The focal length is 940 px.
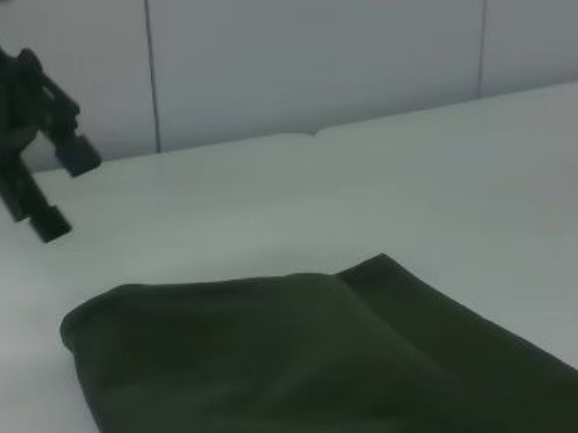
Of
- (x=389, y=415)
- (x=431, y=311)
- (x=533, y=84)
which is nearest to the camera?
(x=389, y=415)

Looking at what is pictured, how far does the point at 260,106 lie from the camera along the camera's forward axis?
1.022 meters

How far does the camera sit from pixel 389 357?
1.833 ft

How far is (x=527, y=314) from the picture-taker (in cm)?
60.8

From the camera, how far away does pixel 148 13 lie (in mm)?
936

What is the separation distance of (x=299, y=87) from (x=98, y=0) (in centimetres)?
23.9

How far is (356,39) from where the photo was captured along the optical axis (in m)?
1.040

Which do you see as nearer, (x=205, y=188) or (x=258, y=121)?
(x=205, y=188)

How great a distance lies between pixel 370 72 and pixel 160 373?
602 millimetres

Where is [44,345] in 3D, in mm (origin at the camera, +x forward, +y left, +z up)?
(593, 156, -82)

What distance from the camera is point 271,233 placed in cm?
75.7

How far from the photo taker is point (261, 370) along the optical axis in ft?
1.780

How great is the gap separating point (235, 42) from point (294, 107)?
103mm

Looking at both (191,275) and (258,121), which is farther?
(258,121)

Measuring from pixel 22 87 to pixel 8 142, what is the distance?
0.032 m

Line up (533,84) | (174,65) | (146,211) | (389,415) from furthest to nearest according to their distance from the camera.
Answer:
1. (533,84)
2. (174,65)
3. (146,211)
4. (389,415)

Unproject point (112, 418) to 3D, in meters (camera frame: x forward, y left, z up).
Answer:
(0.501, 0.095, -0.109)

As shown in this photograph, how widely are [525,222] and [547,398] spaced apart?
10.44 inches

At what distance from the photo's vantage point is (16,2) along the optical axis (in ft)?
2.896

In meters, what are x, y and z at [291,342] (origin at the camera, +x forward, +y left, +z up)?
(0.570, -0.001, -0.077)

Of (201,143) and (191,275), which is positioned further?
(201,143)

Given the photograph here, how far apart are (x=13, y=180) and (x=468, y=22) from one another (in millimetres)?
675

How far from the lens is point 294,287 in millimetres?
626
